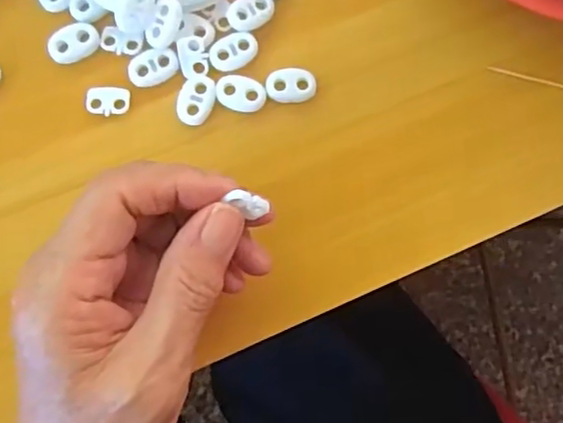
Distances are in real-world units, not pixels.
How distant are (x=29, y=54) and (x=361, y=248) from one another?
172mm

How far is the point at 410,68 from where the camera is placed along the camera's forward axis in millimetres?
276

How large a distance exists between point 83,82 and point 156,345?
13.1 cm

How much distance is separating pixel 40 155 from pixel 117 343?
10.6cm

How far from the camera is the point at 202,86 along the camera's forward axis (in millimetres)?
277

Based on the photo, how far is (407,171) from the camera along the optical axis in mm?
277

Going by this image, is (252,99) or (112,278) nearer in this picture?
(112,278)

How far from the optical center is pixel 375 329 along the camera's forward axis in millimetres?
433

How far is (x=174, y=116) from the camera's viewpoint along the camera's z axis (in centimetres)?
27.8

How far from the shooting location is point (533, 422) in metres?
0.801

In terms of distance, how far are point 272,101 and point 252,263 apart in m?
0.077

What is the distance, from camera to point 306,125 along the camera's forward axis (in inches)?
11.01

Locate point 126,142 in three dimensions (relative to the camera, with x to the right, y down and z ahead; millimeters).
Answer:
(-69, -31, 278)

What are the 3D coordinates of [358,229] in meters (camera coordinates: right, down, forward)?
(0.035, 0.008, 0.280)

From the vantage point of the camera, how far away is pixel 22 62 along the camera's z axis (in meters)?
0.278

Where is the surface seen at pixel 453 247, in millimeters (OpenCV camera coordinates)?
(77, 16, 276)

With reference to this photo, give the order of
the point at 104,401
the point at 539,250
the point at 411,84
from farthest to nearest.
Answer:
the point at 539,250 > the point at 411,84 > the point at 104,401

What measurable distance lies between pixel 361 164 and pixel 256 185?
49 millimetres

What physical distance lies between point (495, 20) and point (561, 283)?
622 mm

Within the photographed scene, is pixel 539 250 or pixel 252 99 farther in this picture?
pixel 539 250

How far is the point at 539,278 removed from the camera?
2.665ft

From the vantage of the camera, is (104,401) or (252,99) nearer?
(104,401)

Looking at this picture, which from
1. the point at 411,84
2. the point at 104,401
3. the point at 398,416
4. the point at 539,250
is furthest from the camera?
the point at 539,250
